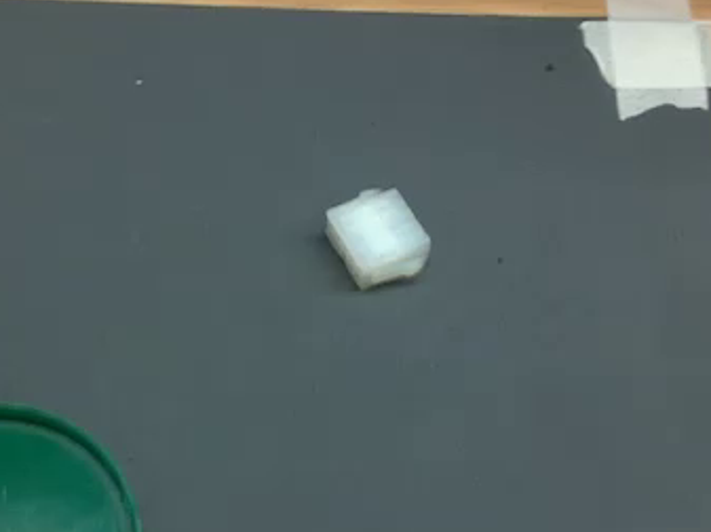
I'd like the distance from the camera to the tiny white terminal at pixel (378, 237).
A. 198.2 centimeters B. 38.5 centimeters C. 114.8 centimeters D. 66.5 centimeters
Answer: B
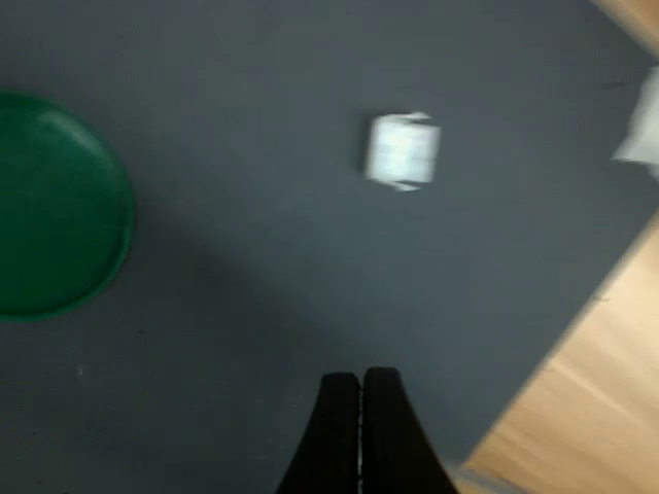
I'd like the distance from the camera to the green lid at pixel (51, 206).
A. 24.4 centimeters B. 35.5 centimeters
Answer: A
